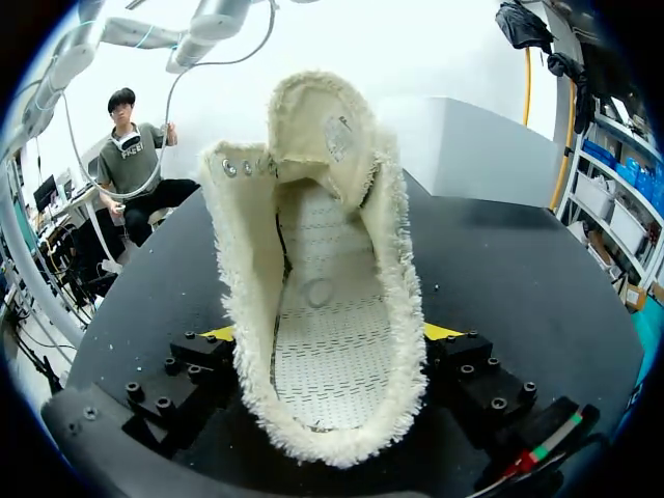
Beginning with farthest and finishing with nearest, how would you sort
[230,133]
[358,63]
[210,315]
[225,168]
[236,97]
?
[230,133] > [236,97] > [358,63] > [210,315] > [225,168]

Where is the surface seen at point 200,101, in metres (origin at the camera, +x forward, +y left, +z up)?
(1.087, 0.955, 1.044)

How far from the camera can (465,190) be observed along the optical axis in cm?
27.6

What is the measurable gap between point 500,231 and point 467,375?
0.229 metres

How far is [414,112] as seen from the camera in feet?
0.960

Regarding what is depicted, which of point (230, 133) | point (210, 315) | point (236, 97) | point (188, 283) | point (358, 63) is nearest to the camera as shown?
point (210, 315)

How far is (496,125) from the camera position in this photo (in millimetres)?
208

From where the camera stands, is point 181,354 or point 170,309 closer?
point 181,354

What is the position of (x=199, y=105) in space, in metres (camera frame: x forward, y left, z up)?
(1.106, 0.968, 1.020)

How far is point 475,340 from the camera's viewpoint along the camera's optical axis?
71mm

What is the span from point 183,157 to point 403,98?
173.9 centimetres

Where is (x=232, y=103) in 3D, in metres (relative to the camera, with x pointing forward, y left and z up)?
(1.142, 0.692, 0.983)

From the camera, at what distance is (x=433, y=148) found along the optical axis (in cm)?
25.7

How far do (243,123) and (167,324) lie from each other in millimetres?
1540

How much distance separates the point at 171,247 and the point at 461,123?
0.375 meters

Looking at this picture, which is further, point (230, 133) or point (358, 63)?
point (230, 133)

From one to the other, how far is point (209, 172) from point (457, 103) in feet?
0.923

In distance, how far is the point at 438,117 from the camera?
0.741 ft

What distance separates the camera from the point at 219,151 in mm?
90

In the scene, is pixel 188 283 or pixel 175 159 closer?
pixel 188 283

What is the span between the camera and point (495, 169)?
251 millimetres

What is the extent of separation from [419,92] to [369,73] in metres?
0.350

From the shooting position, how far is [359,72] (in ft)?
3.406
